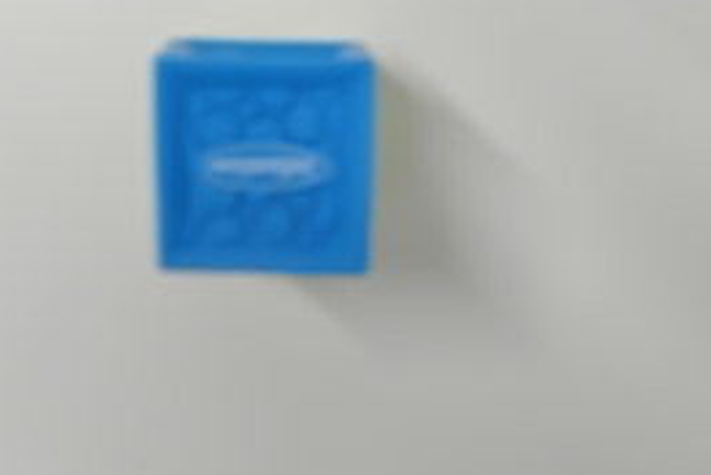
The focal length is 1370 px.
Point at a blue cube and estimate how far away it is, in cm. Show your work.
Location: (261, 120)
Edges: (158, 157), (373, 157)
Apparent span = 373 - 158 = 215 px
Real span ≈ 5.3 cm
Distance from the camera = focal length · real span / apparent span = 1370 · 5.3 / 215 = 33.8 cm
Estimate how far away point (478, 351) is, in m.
0.456
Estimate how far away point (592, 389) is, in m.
0.460
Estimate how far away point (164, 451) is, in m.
0.465
